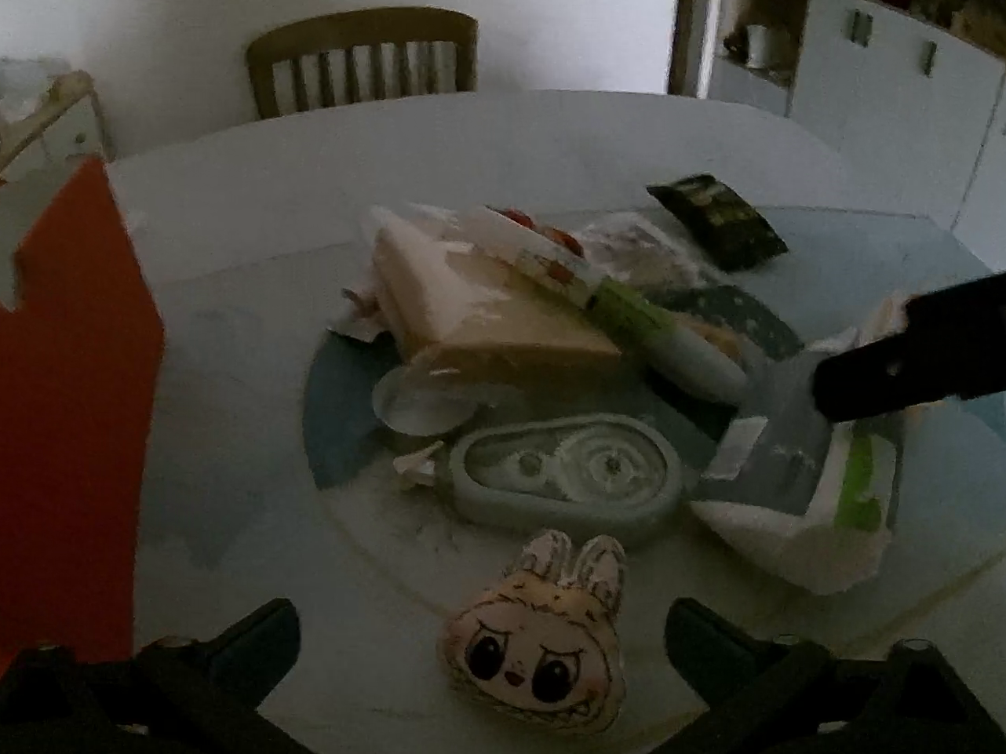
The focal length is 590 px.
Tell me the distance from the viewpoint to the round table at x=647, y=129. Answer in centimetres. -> 46.5 centimetres.
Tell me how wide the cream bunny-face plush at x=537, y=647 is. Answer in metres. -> 0.044 metres.
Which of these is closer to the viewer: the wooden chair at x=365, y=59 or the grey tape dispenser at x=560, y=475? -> The grey tape dispenser.
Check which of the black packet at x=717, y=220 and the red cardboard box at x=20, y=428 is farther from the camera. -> The black packet.
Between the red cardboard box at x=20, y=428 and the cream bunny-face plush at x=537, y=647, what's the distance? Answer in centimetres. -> 15.9 centimetres.
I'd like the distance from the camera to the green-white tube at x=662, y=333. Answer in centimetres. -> 22.7 centimetres.
